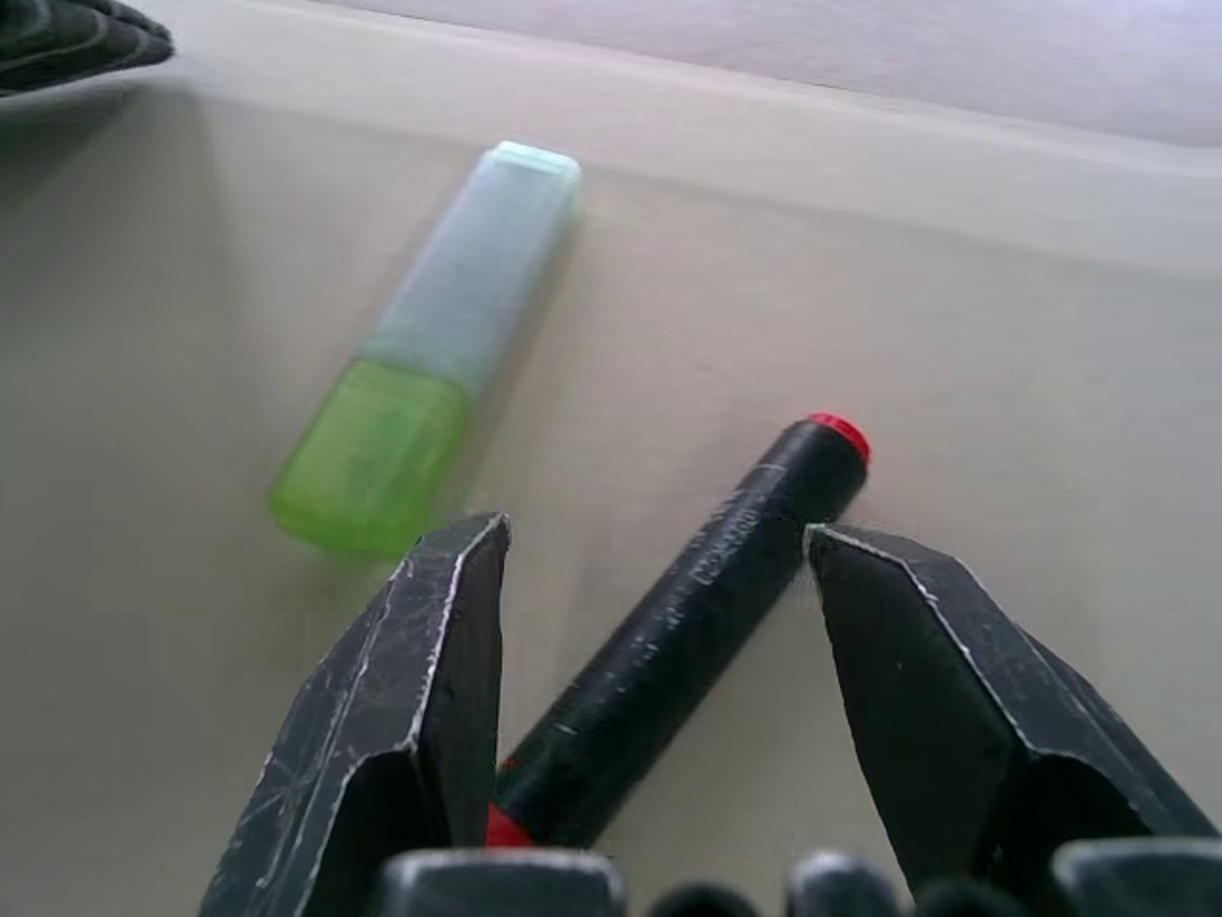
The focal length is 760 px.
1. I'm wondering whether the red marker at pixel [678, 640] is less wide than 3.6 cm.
Yes.
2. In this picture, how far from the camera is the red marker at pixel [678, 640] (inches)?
Roughly 4.7 in.
